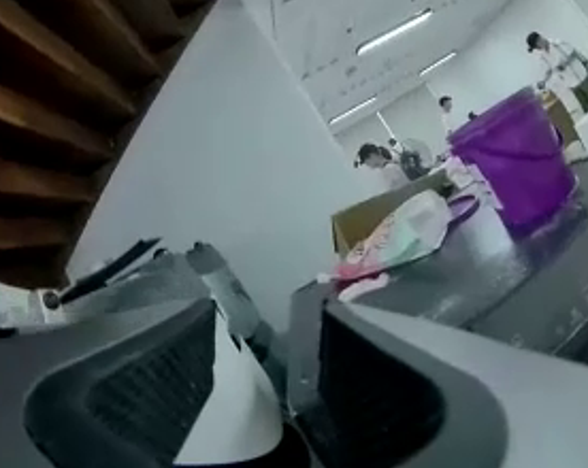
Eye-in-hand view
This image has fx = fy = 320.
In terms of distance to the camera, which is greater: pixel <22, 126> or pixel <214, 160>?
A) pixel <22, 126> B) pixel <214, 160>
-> B) pixel <214, 160>
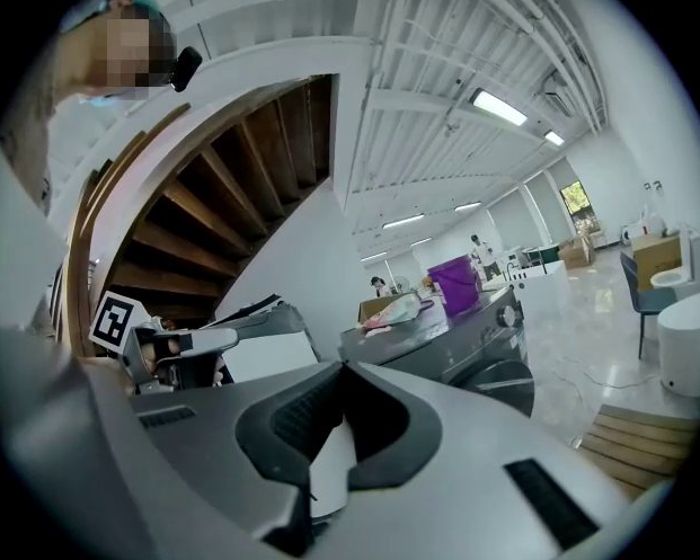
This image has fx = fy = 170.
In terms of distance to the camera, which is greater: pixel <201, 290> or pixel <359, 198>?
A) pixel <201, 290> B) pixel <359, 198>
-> B) pixel <359, 198>
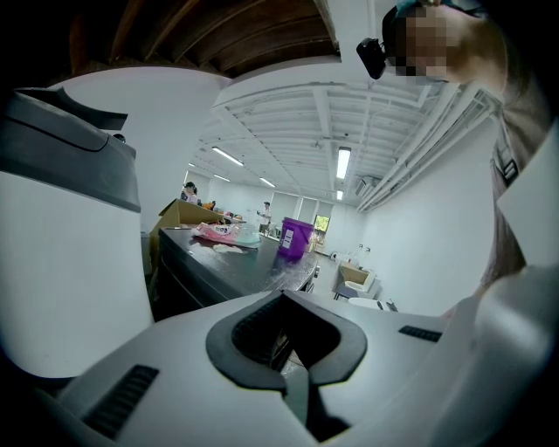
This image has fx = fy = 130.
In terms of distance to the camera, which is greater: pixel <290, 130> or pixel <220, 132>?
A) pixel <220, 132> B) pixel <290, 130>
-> A) pixel <220, 132>
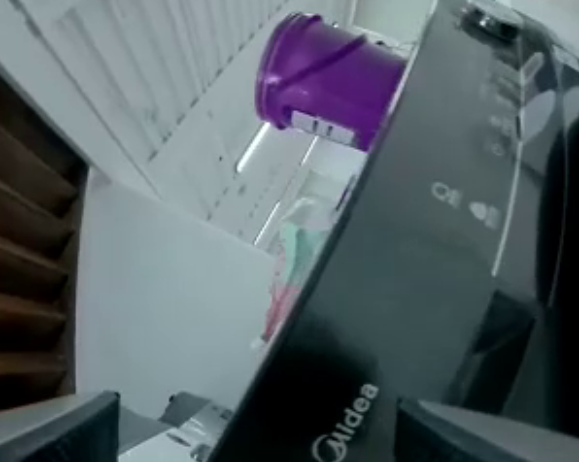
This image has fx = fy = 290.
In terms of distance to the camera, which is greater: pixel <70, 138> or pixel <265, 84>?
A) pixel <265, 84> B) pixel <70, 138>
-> B) pixel <70, 138>
